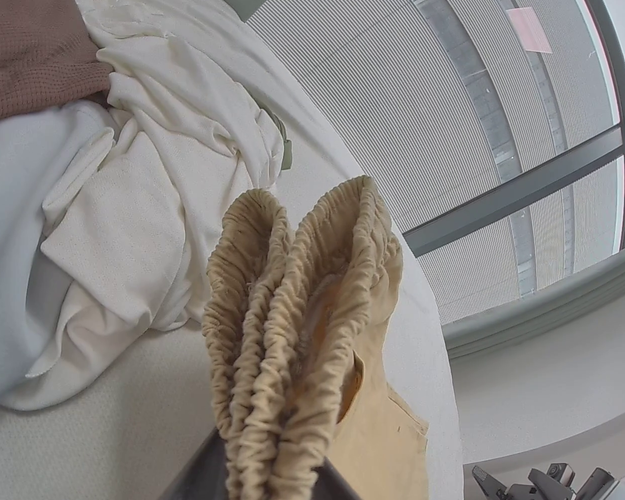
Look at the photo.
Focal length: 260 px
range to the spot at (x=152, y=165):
3.7 in.
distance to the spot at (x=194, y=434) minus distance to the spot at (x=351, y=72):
-35.8 in.
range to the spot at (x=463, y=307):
66.0 in.
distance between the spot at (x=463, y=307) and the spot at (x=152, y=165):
77.7 in.
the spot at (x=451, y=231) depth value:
52.9 in.
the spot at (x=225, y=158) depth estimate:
5.8 in.
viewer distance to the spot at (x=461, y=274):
59.5 in.
